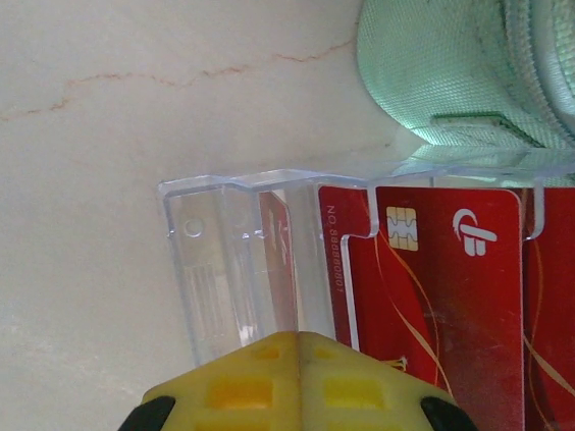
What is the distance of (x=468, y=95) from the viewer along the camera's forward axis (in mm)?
111

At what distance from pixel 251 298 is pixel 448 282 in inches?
3.65

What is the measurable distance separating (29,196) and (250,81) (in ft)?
0.297

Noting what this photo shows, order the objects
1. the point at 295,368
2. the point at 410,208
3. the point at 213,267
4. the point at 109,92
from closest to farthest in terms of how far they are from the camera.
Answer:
the point at 295,368, the point at 410,208, the point at 109,92, the point at 213,267

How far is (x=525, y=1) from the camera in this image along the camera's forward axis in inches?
3.15

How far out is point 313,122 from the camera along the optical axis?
0.160 meters

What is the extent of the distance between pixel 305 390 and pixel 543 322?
2.51 inches

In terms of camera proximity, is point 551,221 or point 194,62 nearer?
point 551,221

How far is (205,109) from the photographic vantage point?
150 millimetres

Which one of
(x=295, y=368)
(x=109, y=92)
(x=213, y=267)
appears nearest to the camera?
(x=295, y=368)

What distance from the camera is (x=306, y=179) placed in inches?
6.41

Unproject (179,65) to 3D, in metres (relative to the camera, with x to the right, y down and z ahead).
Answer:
(-0.039, -0.055, 0.145)

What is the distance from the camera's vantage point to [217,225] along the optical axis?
6.29 inches

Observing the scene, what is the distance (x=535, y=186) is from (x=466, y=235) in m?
0.018

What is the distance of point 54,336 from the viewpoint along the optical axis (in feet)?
0.509

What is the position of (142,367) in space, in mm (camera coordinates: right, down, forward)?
(-60, 62, 165)

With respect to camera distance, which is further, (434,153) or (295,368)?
(434,153)

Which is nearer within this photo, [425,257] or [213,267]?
[425,257]

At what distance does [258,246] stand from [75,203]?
7.0cm

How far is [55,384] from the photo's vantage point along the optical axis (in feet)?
0.521

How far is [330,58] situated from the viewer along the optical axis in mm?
157

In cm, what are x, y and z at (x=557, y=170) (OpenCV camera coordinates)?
(6.0, -1.0, 8.7)

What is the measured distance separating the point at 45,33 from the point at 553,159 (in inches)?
6.23
